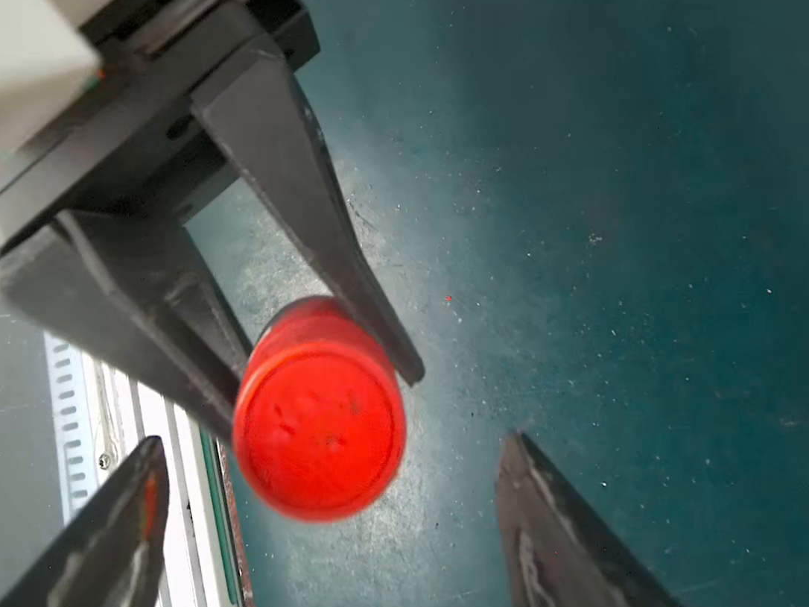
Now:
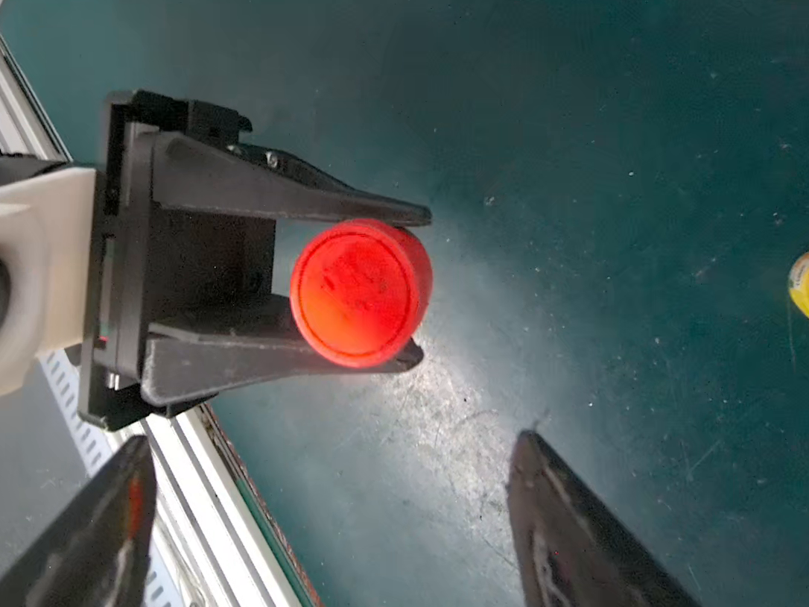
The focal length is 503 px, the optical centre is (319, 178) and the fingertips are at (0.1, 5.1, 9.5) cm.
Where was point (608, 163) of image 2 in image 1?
[745, 267]
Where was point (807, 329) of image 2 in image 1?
out of view
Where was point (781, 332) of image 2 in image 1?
out of view
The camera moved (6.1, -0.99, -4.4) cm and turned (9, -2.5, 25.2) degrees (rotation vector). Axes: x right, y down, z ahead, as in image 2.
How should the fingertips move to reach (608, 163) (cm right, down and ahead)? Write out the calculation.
Same point in image 1: (745, 267)
Lens distortion: small
Without the rotation = (745, 267) rotated by (-9, 2.5, -25.2) degrees = (803, 145)
Shift in x = 803 − 608 = 195 px
Pixels from centre = 803 − 319 = 484 px
Depth = (focal length × move right − pixels from centre × move ahead) / shift = (503 × 6.1 − 484 × (-4.4)) / 195 = (3068.3 − (-2129.6)) / 195 = 5197.9 / 195 = 26.7 cm
Right of the camera = (x − centre x) × depth / focal length = (608 − 319) × 26.7 / 503 = 15.3 cm
Down from the camera = (y − centre y) × depth / focal length = (163 − 178) × 26.7 / 503 = -0.8 cm
From the fingertips = (right, down, depth) − fingertips = (15.3, -0.8, 26.7) − (0.1, 5.1, 9.5) = (15.2, -5.9, 17.2) cm
If I closed now, would that point be between the fingertips? no
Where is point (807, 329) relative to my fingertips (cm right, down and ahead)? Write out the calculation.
Same point in image 1: out of view, so can't triangulate
Depth by eye ≈ 22.4 cm
Right of the camera ≈ 21.7 cm
Down from the camera ≈ 6.3 cm
From the fingertips = (right, down, depth) − fingertips = (21.7, 6.3, 22.4) − (0.1, 5.1, 9.5) = (21.6, 1.2, 12.9) cm
If I closed now, would that point be between the fingertips? no
